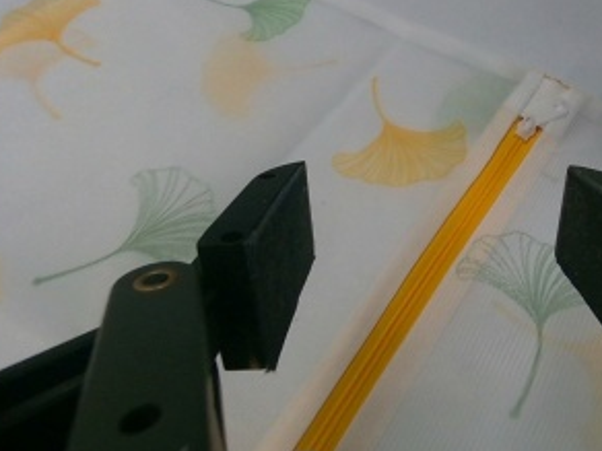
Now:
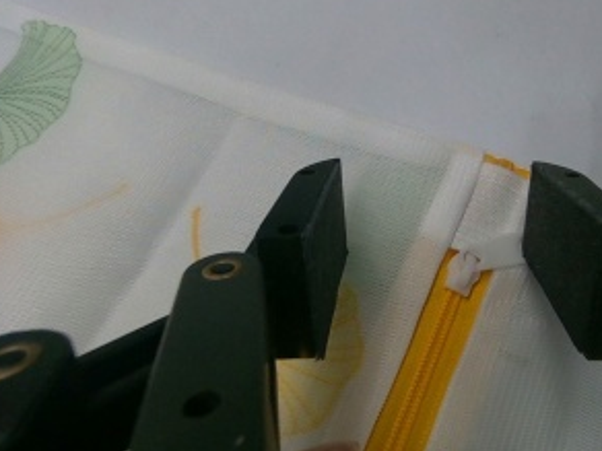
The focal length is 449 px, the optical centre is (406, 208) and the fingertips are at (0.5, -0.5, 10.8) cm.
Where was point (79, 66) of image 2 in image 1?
out of view
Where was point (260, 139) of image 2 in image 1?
[412, 52]
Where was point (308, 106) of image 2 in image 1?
[441, 40]
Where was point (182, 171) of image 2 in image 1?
[367, 60]
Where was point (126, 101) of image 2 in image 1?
[336, 21]
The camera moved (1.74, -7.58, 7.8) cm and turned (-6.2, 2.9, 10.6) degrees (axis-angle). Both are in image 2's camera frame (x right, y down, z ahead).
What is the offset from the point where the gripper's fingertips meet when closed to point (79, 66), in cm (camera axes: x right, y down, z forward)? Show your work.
Match in image 1: out of view, so can't triangulate
Depth by eye: about 13.8 cm
Right of the camera: about -10.2 cm
Down from the camera: about -4.4 cm
Offset = (right, down, depth) - fingertips = (-10.2, -4.4, 13.8) - (0.5, -0.5, 10.8) = (-10.7, -3.9, 3.0) cm
Would the fingertips close on that exact spot? no
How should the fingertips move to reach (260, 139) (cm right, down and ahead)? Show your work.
Match in image 1: (412, 52)
Lens distortion: small
With the camera's turn undone = (412, 52) rotated by (6.2, -2.9, -10.6) degrees = (354, -1)
Parallax in y = -1 - 139 = -140 px
Pixels from centre = -1 - 208 = -209 px
Depth = (focal length * move down - pixels from centre * move ahead) / parallax = (449 * (-7.58) - (-209) * 7.8) / (-140) = (-3403.42 - (-1630.2)) / (-140) = -1773.22 / (-140) = 12.7 cm
Right of the camera = (x - centre x) * depth / focal length = (260 - 406) * 12.7 / 449 = -4.1 cm
Down from the camera = (y - centre y) * depth / focal length = (139 - 208) * 12.7 / 449 = -2.0 cm
Offset = (right, down, depth) - fingertips = (-4.1, -2.0, 12.7) - (0.5, -0.5, 10.8) = (-4.6, -1.5, 1.9) cm
Would the fingertips close on that exact spot? no
